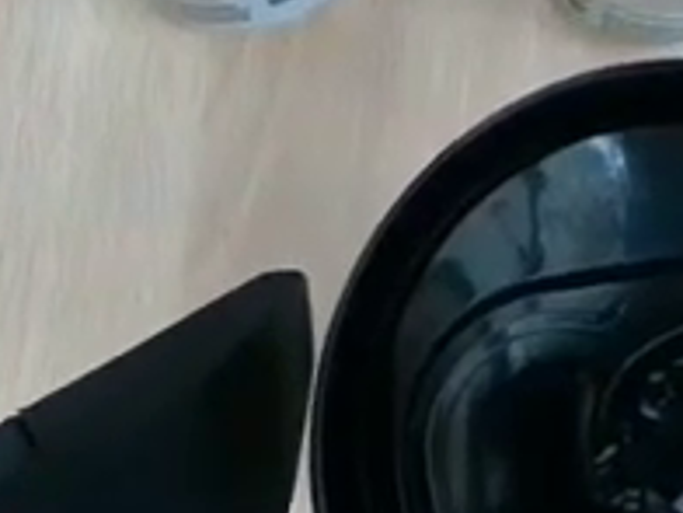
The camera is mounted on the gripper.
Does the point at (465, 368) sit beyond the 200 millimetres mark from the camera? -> No
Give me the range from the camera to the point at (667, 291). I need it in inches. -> The depth is 3.8 inches.
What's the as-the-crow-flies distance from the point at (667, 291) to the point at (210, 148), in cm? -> They're about 16.1 centimetres apart.
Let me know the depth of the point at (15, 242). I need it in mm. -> It's about 249 millimetres away.
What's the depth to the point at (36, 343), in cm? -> Close to 24.6 centimetres.
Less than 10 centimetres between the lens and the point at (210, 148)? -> No
